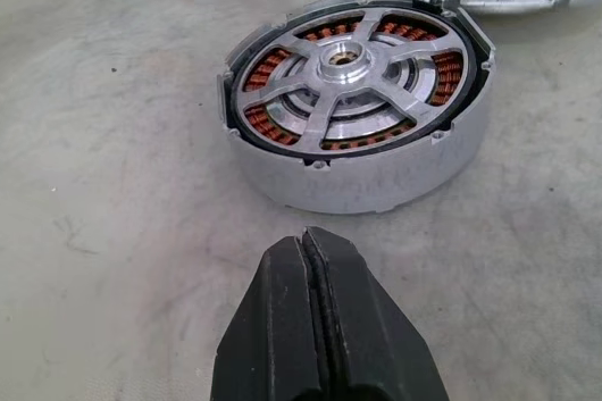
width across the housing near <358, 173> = 3.5 inches
